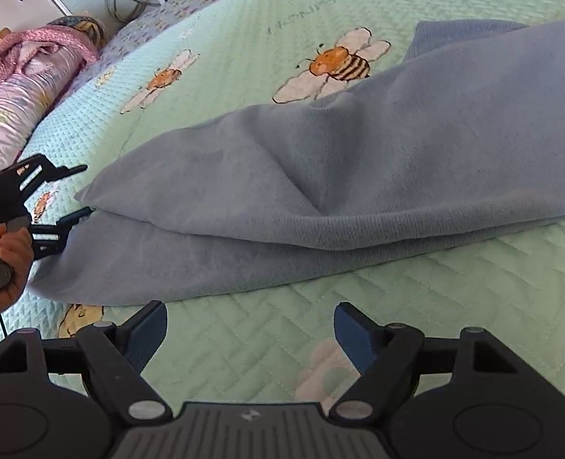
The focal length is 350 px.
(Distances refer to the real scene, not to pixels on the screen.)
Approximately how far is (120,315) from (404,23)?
17.19 inches

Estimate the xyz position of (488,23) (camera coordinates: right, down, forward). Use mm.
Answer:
(192, -184, 240)

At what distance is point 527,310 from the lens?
0.150 meters

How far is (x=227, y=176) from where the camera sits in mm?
289

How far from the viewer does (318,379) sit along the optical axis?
0.183 meters

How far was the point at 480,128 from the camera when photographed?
21.2 centimetres

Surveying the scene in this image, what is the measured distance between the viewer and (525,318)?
14.8cm

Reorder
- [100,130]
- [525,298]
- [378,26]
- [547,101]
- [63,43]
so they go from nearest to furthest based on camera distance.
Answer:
1. [525,298]
2. [547,101]
3. [378,26]
4. [100,130]
5. [63,43]

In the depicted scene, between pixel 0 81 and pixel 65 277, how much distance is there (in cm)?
117.3

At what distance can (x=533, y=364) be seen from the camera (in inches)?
5.28

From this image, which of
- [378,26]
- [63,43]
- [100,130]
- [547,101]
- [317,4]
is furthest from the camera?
[63,43]

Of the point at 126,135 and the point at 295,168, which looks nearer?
the point at 295,168

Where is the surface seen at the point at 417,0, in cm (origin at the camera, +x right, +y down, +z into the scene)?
(18.5, -30.0, 37.1)

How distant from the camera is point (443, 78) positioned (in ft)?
0.782

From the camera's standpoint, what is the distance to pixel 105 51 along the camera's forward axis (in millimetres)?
1288

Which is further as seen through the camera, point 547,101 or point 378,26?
point 378,26

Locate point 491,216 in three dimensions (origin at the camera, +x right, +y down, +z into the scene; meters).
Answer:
(0.121, -0.007, 0.179)

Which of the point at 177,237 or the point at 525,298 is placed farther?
the point at 177,237

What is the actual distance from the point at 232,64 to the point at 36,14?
241.4 cm

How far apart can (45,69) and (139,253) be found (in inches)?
51.98

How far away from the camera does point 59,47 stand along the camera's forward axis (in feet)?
3.808

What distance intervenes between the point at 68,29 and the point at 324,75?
148.9 cm

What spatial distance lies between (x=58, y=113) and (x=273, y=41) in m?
0.902
